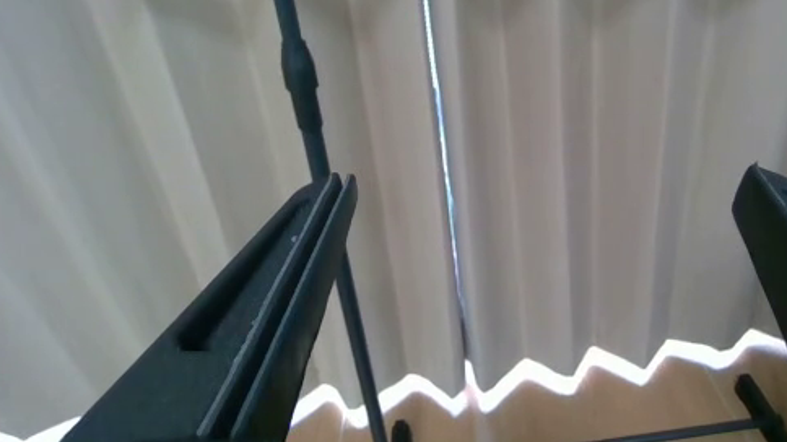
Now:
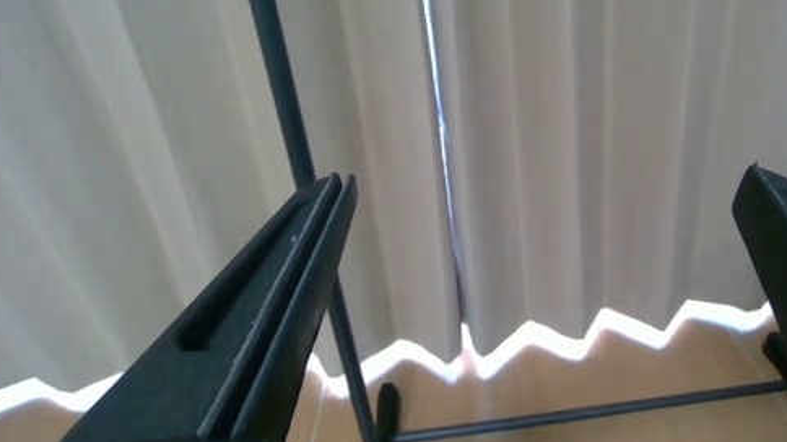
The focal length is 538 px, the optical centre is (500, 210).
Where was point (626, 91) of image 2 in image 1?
[611, 169]
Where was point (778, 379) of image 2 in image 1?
[747, 417]
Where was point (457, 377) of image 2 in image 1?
[462, 412]
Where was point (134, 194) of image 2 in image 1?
[182, 255]
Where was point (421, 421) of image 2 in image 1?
out of view
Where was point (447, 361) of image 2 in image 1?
[453, 395]
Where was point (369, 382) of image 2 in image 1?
[385, 414]
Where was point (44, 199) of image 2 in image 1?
[108, 261]
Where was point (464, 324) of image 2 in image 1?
[467, 360]
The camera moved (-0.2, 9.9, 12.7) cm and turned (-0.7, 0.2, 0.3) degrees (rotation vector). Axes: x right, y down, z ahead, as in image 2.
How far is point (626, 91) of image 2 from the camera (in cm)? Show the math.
Match in image 1: (611, 169)
Lens distortion: small
Corrected for the turn = (611, 169) rotated by (0.7, -0.2, -0.3) degrees = (609, 162)
Parallax in y = 162 - 91 = 71 px
Pixels from centre = 162 - 210 = -48 px
Depth = (focal length · move down - pixels from centre · move ahead) / parallax = (538 · 9.9 - (-48) · 12.7) / 71 = (5326.2 - (-609.6)) / 71 = 5935.8 / 71 = 83.6 cm
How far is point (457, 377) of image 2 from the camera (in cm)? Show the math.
Match in image 1: (462, 412)
Lens distortion: small
Corrected for the turn = (462, 412) rotated by (0.7, -0.2, -0.3) degrees = (461, 405)
Parallax in y = 405 - 377 = 28 px
Pixels from centre = 405 - 210 = 195 px
Depth = (focal length · move down - pixels from centre · move ahead) / parallax = (538 · 9.9 - 195 · 12.7) / 28 = (5326.2 - 2476.5) / 28 = 2849.7 / 28 = 101.8 cm
